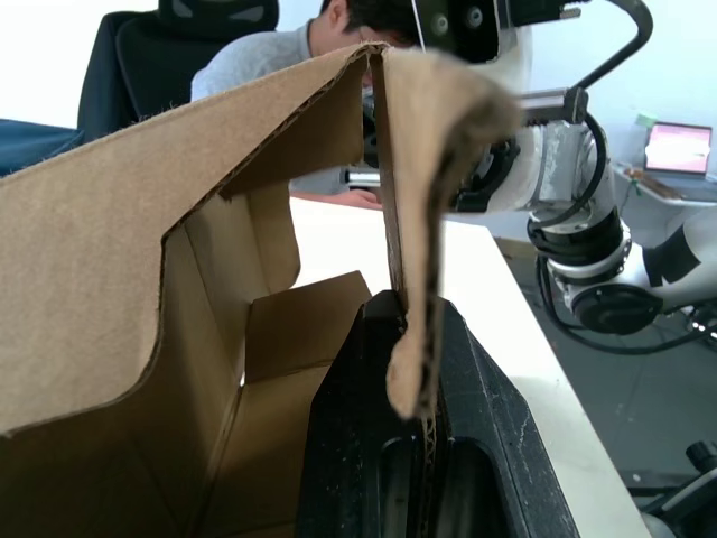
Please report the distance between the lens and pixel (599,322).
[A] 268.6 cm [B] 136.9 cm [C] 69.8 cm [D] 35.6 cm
[D]
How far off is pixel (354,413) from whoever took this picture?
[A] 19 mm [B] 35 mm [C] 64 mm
[C]
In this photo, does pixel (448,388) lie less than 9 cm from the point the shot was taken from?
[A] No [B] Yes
[B]
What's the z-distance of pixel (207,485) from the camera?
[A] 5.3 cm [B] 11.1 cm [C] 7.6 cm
[B]
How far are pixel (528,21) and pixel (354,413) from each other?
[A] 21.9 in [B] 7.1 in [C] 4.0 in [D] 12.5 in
[B]
